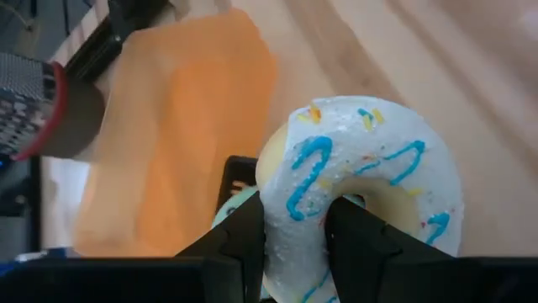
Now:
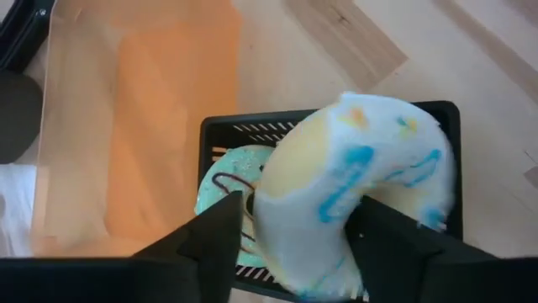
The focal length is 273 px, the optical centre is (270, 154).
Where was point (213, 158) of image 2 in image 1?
[232, 191]
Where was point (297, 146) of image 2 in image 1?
moved
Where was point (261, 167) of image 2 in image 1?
hidden
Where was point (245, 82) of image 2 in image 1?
[273, 124]
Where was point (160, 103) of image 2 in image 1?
[198, 129]
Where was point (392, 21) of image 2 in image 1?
[411, 91]
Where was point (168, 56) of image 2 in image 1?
[211, 90]
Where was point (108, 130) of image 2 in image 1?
[150, 145]
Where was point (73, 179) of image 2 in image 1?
[115, 184]
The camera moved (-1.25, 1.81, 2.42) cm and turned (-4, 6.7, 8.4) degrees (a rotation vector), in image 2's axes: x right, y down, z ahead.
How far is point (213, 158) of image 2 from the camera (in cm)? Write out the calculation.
In image 1: (232, 191)
Lens distortion: small
Without the rotation = (232, 191) rotated by (4, -6.7, -8.4) degrees = (204, 180)
Shift in y = 180 - 158 = 22 px
Pixels from centre = 180 - 154 = 26 px
Depth = (focal length · move down - pixels from centre · move ahead) / shift = (273 · 1.81 - 26 · 2.42) / 22 = (494.13 - 62.92) / 22 = 431.21 / 22 = 19.6 cm
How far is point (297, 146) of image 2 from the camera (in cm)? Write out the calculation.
In image 1: it moved, so can't triangulate
Depth by eye ≈ 9.4 cm
